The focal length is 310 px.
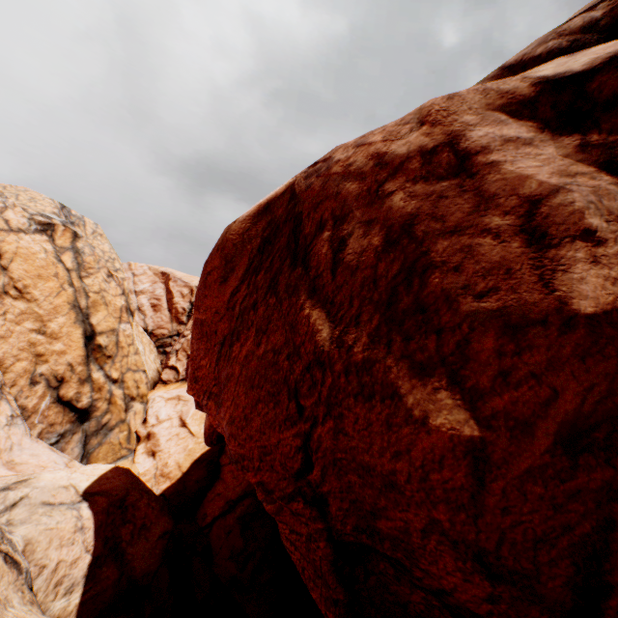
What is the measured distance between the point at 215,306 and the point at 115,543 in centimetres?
723

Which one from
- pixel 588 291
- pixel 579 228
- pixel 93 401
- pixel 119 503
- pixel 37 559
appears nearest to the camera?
pixel 588 291

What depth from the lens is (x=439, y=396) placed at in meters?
3.72

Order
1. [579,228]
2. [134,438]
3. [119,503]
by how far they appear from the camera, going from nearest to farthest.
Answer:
[579,228], [119,503], [134,438]

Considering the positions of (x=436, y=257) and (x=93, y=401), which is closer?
(x=436, y=257)

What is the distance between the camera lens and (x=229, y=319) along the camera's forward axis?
23.4 ft

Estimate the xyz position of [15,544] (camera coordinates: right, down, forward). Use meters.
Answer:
(-6.19, 4.97, 6.53)

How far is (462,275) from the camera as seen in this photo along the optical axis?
3959 millimetres

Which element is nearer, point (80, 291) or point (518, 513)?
point (518, 513)

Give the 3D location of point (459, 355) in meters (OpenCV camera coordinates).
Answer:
(1.83, 0.57, 3.77)

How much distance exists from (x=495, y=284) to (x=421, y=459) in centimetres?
229

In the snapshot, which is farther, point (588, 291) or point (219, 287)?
point (219, 287)

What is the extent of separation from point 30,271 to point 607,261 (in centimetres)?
2493

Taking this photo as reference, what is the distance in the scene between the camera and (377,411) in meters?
4.17

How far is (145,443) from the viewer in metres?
23.5

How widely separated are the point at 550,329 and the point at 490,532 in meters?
2.38

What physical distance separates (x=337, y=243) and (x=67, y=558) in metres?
9.58

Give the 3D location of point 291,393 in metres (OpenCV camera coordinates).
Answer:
(-0.31, 1.47, 5.37)

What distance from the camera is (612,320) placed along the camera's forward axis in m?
3.21

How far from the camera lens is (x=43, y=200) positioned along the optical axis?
23047 mm

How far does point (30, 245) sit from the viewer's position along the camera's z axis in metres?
18.8

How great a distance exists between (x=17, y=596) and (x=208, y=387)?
5031 millimetres

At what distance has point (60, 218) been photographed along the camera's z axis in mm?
22125
